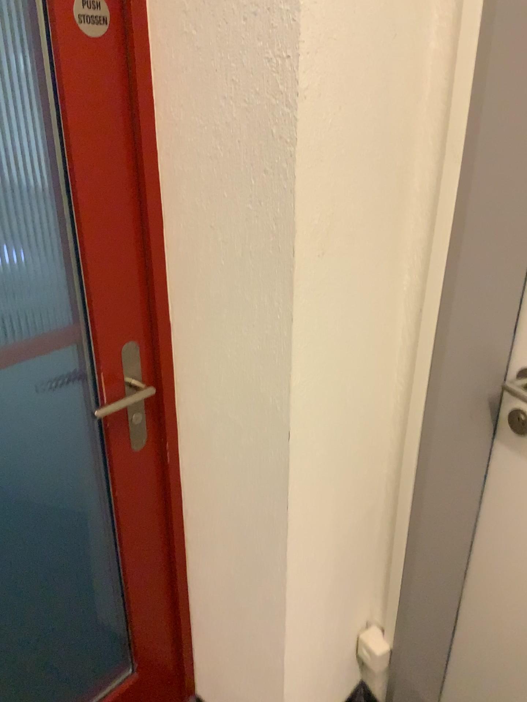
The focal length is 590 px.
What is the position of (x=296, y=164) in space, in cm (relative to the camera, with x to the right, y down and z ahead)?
(5, -24, 78)

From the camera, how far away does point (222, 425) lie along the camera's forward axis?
3.52ft

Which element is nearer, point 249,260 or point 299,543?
point 249,260

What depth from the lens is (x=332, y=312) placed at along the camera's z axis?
37.3 inches

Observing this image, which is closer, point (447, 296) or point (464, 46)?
point (464, 46)

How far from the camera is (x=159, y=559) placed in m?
1.30

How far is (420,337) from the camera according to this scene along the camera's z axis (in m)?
1.09

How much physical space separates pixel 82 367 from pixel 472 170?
74 centimetres

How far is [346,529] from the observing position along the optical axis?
1213 mm

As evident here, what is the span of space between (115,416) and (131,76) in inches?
23.1

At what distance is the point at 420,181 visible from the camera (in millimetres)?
1018

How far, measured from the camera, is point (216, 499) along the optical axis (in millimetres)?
1164

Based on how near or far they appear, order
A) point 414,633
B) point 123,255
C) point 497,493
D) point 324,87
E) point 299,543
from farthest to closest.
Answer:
point 414,633, point 497,493, point 299,543, point 123,255, point 324,87

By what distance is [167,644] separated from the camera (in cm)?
143

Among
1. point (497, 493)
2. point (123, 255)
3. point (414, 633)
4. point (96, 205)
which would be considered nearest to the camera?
point (96, 205)

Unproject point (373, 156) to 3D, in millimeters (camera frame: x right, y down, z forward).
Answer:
(171, -288, 903)

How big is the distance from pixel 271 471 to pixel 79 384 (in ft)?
1.34

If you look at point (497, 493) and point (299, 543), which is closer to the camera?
point (299, 543)

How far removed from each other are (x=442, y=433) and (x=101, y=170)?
2.48 feet

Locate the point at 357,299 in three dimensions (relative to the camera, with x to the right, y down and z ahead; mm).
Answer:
(160, -75, 991)

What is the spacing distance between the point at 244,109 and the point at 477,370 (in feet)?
2.04

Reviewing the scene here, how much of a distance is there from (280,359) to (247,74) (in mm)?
405

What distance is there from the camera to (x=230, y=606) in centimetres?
126
